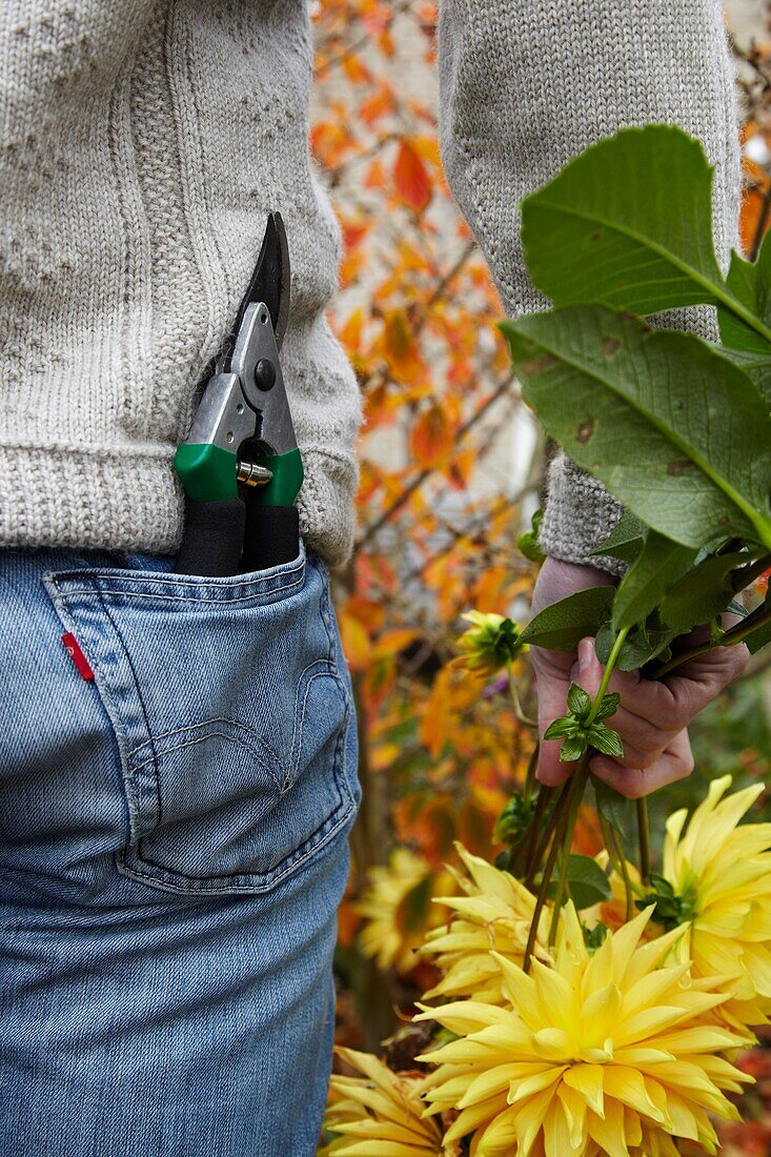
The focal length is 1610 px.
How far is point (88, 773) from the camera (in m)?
0.619
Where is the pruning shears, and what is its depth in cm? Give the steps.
Pixel: (244, 435)
Edges: (227, 570), (272, 212)
Size in pixels = √((272 - 227)² + (570 - 212)²) = 361 px
True size ≈ 14.9 cm
Depth = focal length · true size / size in pixels = 1610 · 14.9 / 361 = 66.5 cm
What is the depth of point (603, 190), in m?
0.515
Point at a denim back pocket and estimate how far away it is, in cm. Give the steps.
Pixel: (220, 717)
Edges: (174, 574), (271, 887)
Size in pixels = √((271 - 174)² + (887 - 574)²) = 328 px
True size ≈ 13.2 cm
Depth = focal length · true size / size in pixels = 1610 · 13.2 / 328 = 64.8 cm
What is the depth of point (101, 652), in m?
0.610
